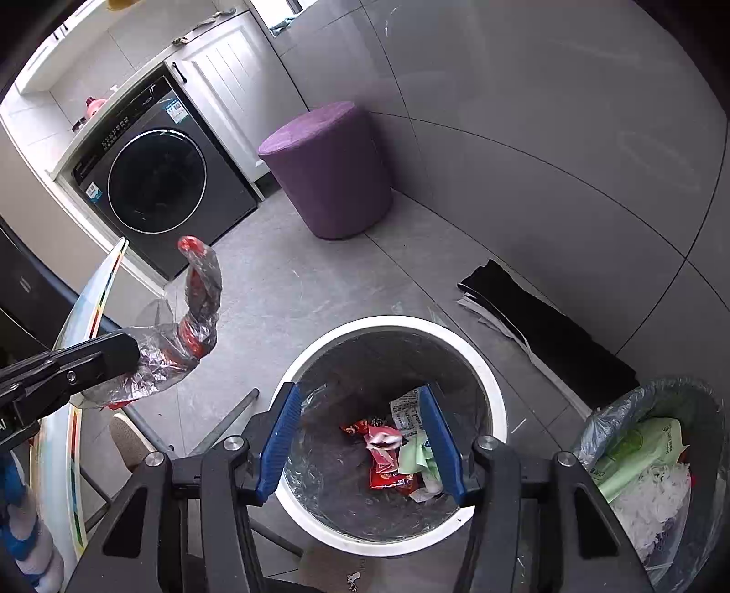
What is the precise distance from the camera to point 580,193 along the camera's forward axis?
275 mm

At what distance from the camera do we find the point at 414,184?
73.1 centimetres

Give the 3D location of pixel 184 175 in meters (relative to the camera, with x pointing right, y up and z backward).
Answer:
(-0.745, 0.601, -0.906)

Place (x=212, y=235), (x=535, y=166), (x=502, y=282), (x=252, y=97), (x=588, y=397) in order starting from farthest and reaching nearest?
(x=212, y=235), (x=252, y=97), (x=502, y=282), (x=588, y=397), (x=535, y=166)

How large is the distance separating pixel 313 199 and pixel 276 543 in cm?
83.8

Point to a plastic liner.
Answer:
(606,423)

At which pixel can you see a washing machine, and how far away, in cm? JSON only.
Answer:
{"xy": [154, 182], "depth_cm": 84.4}

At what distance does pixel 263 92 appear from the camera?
2.804ft

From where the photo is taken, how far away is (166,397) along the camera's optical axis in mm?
768

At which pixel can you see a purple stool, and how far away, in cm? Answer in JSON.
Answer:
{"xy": [329, 168], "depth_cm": 63.0}

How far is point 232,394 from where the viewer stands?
2.220ft

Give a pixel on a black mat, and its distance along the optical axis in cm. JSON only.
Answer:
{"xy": [547, 329], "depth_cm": 46.0}

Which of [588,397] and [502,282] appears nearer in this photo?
[588,397]

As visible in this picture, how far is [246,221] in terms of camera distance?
1.177 meters

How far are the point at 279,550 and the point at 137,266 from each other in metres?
1.328

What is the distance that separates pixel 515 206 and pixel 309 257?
60.7cm

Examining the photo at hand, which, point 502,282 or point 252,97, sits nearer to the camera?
point 502,282

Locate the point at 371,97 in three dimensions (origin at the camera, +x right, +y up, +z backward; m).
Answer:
(0.028, 0.568, -0.560)

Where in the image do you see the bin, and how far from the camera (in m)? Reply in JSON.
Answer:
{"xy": [494, 397], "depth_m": 0.222}

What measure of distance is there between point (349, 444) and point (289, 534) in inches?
11.19

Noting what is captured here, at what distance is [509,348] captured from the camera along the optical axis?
48.6cm

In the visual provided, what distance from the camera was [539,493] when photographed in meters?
0.061

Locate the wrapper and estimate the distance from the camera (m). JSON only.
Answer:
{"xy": [191, 329], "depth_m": 0.120}
